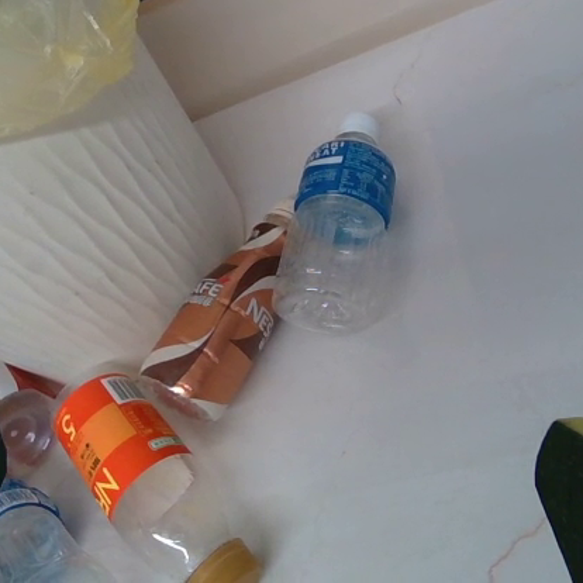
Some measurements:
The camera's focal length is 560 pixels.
If the frame stays fixed, which way must the picture move to put the orange-label bottle at [113, 431] in the centre, left or right?
Answer:
Right
Imagine wiping the image blank with a sideways stroke beginning at the right border. Does the brown Nescafe bottle at [200, 361] vanish ahead of the centre point?
Answer:
No
